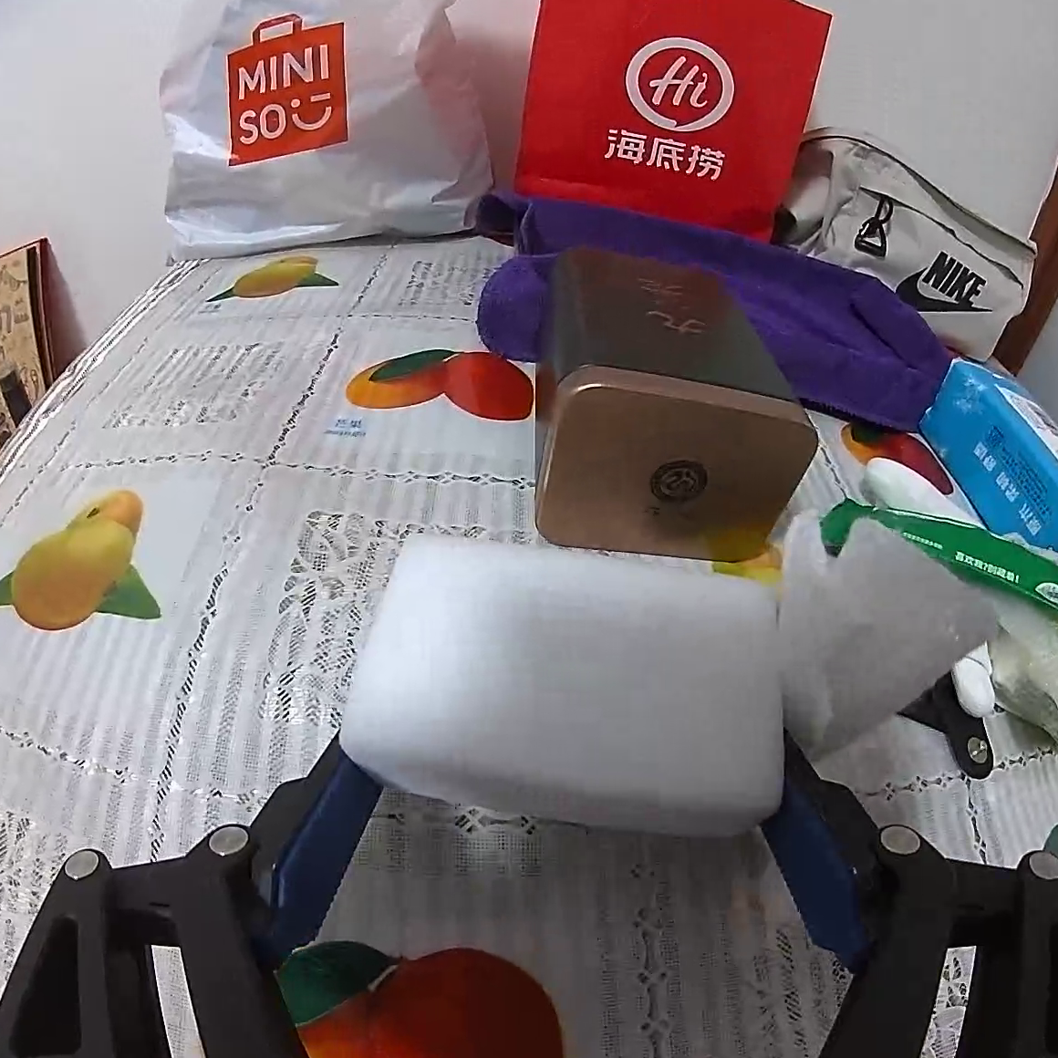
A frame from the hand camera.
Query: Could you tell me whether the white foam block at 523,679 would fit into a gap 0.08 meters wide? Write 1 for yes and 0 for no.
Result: 1
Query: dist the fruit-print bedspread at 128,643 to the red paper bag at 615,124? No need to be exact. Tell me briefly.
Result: Somewhere around 0.45 meters.
